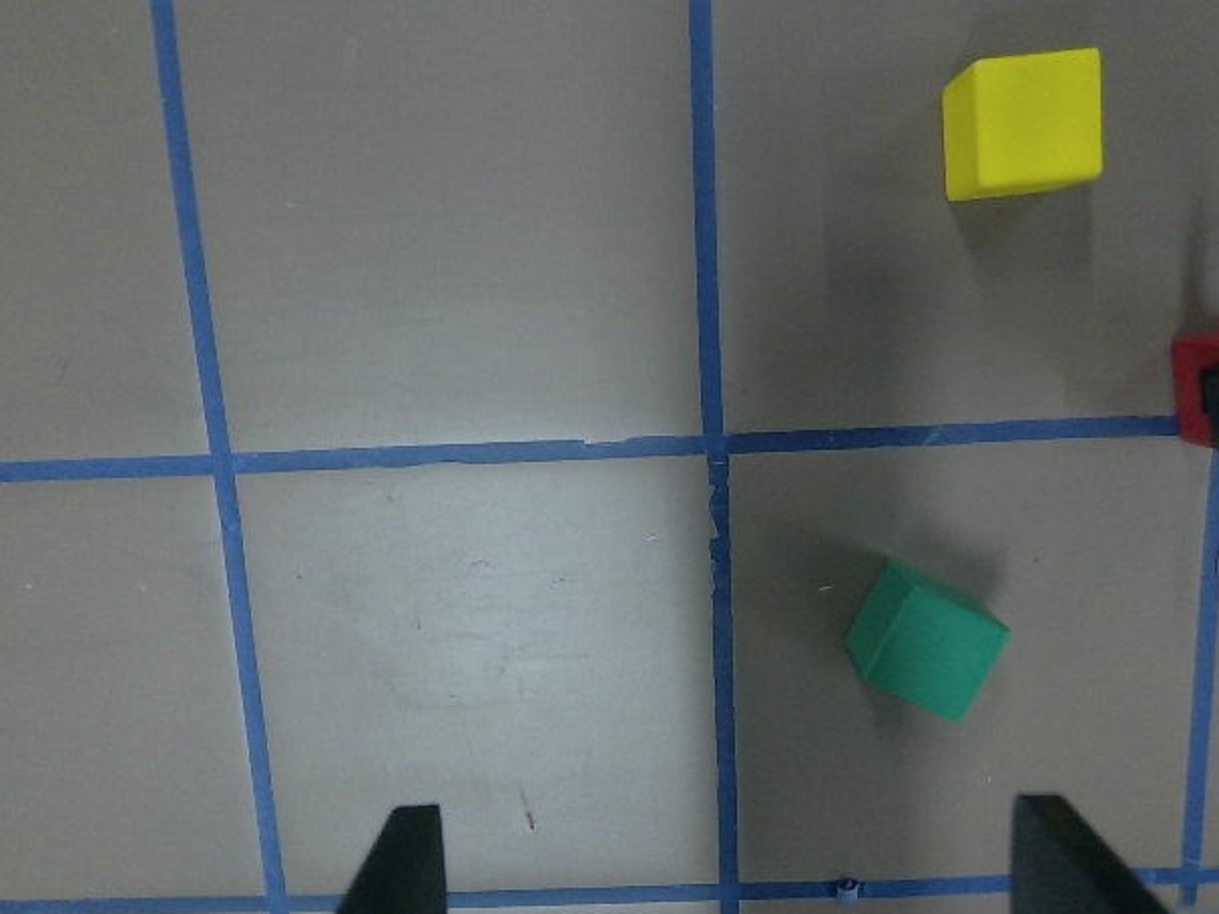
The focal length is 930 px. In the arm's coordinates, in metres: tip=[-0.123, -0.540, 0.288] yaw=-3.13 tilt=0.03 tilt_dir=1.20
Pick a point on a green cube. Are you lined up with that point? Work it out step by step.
Green cube: pixel (926, 643)
Going straight down, the gripper lands at: (685, 516)
Gap right in the image ≈ 0.105 m
Gap up in the image ≈ -0.051 m
Image right, in the arm's axes = (cos(yaw), sin(yaw)) = (cos(-3.13), sin(-3.13)) = (-1.000, -0.012)
Image up, in the arm's axes = (-sin(yaw), cos(yaw)) = (0.012, -1.000)
Move = gap right × image right + gap up × image up = 0.105 × (-1.000, -0.012) + (-0.051) × (0.012, -1.000) = (-0.106, 0.050) m
Target = tip + move = (-0.123, -0.540) + (-0.106, 0.050) = (-0.229, -0.490) m
Distance to move = √((-0.106)² + 0.050²) = 0.117 m
Lined up (within 0.02 m)? 0.117 ≥ 0.02, so no
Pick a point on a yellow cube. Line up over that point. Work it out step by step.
Yellow cube: pixel (1019, 115)
Going straight down, the gripper lands at: (685, 516)
Gap right in the image ≈ 0.135 m
Gap up in the image ≈ 0.169 m
Image right, in the arm's axes = (cos(yaw), sin(yaw)) = (cos(-3.13), sin(-3.13)) = (-1.000, -0.012)
Image up, in the arm's axes = (-sin(yaw), cos(yaw)) = (0.012, -1.000)
Move = gap right × image right + gap up × image up = 0.135 × (-1.000, -0.012) + 0.169 × (0.012, -1.000) = (-0.133, -0.171) m
Target = tip + move = (-0.123, -0.540) + (-0.133, -0.171) = (-0.256, -0.711) m
Distance to move = √((-0.133)² + (-0.171)²) = 0.217 m
Lined up already (within 0.02 m)? 0.217 ≥ 0.02, so no
